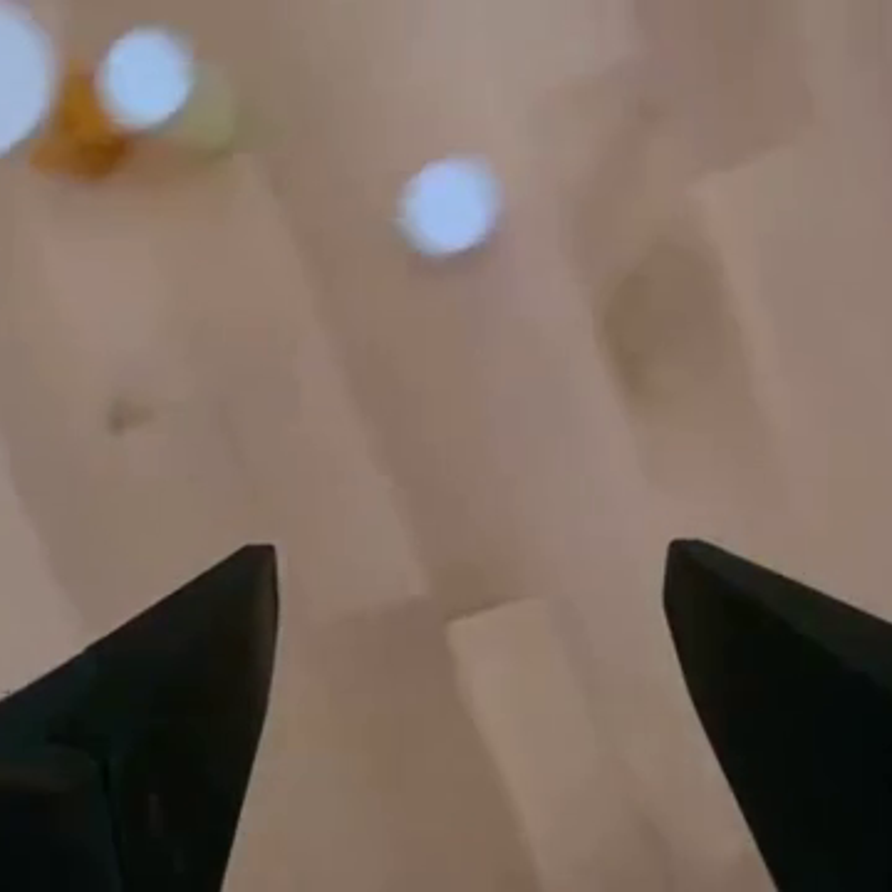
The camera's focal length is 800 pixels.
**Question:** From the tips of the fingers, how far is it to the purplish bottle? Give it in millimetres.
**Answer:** 150

